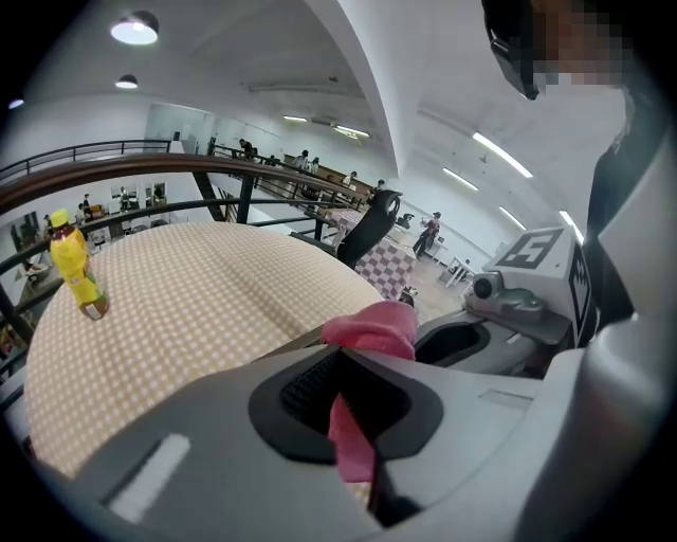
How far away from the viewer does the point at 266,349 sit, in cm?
27.7 cm

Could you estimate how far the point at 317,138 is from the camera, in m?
5.674 m

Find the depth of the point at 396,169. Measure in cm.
474.7 cm

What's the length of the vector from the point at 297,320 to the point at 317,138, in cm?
781.2 cm

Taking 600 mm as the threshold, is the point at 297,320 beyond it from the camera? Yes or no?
No

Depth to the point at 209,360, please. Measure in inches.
8.6 in

